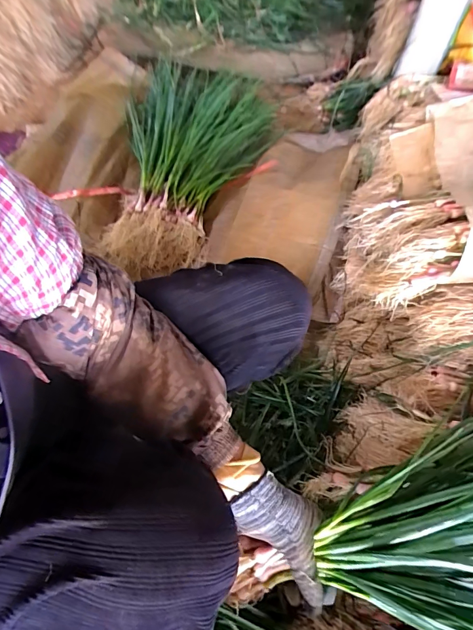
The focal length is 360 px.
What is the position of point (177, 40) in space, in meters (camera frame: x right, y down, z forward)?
(-0.217, -1.015, 1.352)

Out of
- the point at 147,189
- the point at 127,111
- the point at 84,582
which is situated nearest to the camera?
the point at 84,582

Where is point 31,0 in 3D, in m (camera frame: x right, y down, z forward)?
(-0.579, -0.888, 1.029)

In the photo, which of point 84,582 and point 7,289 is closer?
point 84,582

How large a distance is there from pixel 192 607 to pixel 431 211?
0.628 m

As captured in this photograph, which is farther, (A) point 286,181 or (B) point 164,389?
(A) point 286,181

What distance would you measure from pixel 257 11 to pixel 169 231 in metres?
1.054

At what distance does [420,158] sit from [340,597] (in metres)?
0.710

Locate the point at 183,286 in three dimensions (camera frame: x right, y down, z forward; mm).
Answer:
(-56, -31, 391)

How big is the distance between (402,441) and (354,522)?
7.57 inches

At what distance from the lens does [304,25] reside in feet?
4.378

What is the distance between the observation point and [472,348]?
54.1 cm

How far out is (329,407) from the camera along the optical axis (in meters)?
0.691

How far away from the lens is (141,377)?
339mm

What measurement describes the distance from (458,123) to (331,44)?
930 mm

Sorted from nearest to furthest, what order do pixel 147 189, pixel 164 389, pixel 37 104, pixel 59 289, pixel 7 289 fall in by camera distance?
pixel 7 289
pixel 59 289
pixel 164 389
pixel 147 189
pixel 37 104

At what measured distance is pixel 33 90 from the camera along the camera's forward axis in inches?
44.77

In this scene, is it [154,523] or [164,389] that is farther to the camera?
[164,389]

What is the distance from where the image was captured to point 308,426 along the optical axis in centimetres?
68.6

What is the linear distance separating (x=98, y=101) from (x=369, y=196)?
720mm

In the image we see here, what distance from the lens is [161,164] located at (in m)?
0.829

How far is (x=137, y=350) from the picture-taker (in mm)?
337

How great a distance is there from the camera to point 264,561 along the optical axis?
37.6 cm
